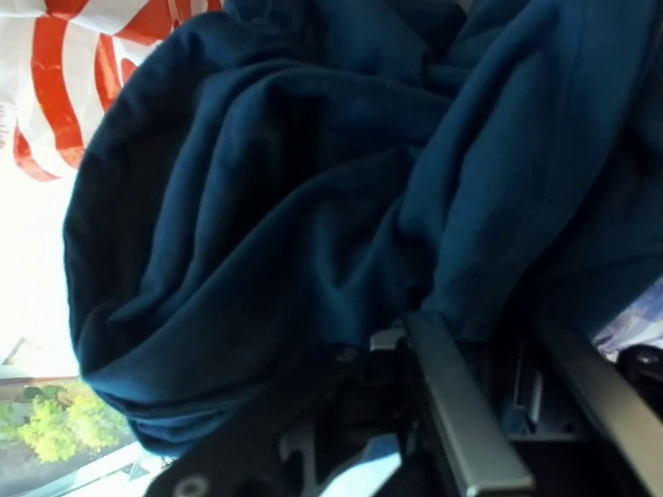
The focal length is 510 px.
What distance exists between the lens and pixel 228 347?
0.17 meters

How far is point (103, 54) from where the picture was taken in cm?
38.5

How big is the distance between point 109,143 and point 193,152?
0.04 metres

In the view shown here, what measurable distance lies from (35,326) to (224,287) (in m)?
0.61

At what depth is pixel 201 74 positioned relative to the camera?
19.4 cm

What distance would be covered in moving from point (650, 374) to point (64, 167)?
418 mm

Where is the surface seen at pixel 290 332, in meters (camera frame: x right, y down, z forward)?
(-0.014, 0.028, 0.171)

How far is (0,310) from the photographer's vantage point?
653mm

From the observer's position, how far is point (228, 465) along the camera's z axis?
8.4 cm

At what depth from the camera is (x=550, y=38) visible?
0.12 meters

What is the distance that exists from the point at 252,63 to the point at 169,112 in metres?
0.04

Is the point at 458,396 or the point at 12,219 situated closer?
the point at 458,396

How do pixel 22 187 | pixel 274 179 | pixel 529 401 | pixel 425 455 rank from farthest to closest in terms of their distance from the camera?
pixel 22 187
pixel 274 179
pixel 529 401
pixel 425 455

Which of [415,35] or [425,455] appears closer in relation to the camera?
[425,455]

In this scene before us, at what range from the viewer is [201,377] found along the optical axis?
0.16 meters

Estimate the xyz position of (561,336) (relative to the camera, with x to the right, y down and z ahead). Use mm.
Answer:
(56, 21, 119)

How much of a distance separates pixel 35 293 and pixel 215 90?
53.9 cm

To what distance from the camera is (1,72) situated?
0.40 metres

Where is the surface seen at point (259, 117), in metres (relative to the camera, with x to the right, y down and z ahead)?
(-0.023, -0.043, 0.169)

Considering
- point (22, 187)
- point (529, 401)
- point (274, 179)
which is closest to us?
point (529, 401)

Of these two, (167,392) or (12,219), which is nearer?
(167,392)

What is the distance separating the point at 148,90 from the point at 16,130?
0.29 meters

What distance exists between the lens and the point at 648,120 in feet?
0.43
